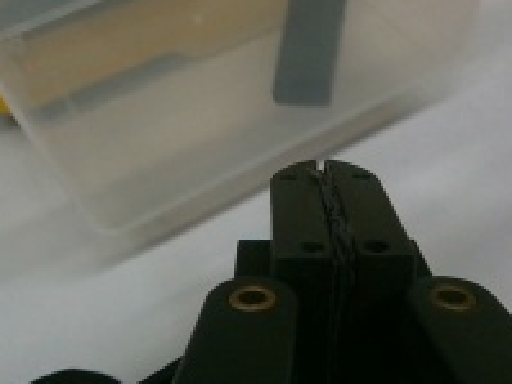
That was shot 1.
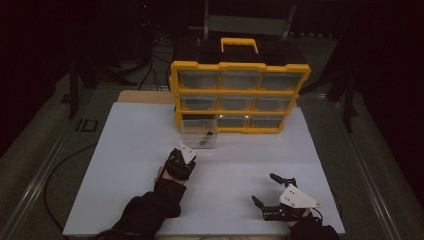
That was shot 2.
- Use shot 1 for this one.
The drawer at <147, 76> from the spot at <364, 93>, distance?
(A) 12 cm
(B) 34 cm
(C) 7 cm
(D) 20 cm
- C
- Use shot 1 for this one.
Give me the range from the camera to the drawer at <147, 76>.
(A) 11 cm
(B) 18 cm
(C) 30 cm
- A
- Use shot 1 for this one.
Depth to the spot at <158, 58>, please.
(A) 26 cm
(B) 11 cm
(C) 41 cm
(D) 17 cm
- B
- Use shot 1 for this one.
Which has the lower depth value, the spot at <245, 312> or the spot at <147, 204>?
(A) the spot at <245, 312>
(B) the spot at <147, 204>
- A
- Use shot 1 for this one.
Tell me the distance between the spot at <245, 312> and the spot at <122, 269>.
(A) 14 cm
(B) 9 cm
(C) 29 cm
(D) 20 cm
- B
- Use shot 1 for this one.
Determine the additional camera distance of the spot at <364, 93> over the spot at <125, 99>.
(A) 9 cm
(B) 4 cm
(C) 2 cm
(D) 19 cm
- B
